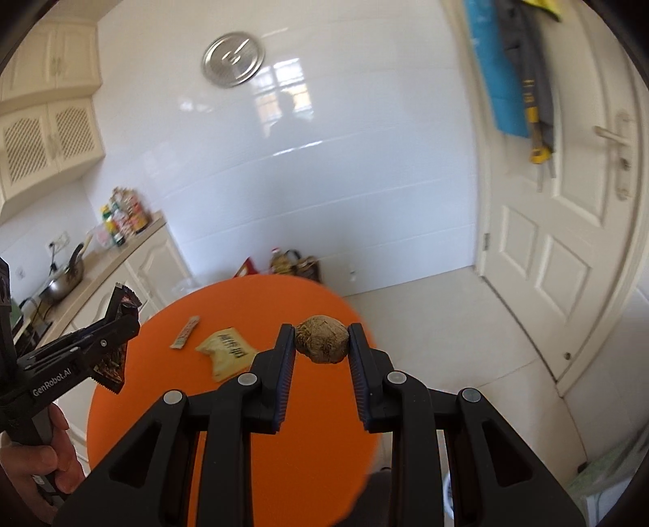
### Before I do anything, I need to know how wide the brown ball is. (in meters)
Roughly 0.024 metres.

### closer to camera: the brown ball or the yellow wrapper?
The brown ball.

